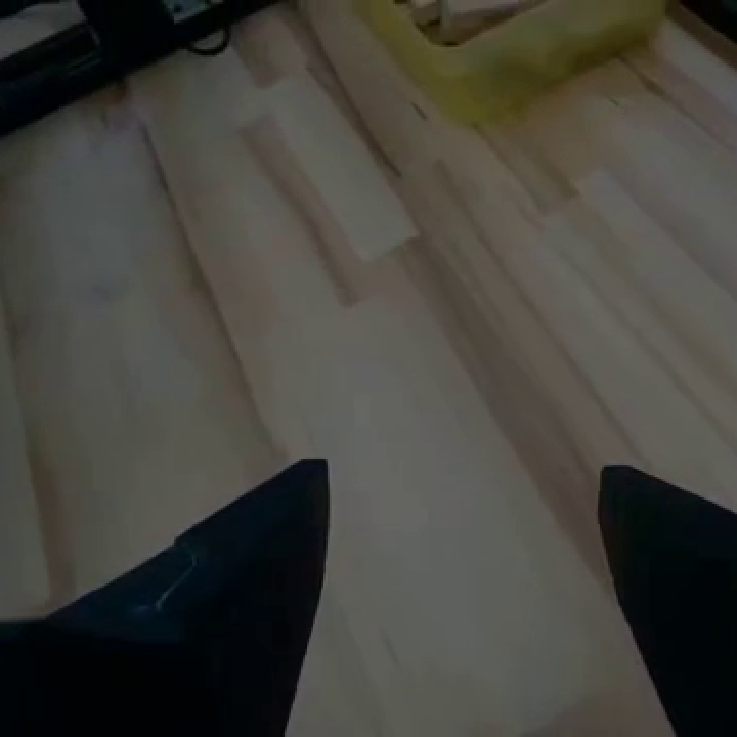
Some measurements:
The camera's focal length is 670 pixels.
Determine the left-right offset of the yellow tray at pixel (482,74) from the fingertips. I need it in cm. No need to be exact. right 3
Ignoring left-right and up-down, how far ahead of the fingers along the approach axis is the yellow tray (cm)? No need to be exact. 36
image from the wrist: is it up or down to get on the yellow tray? up
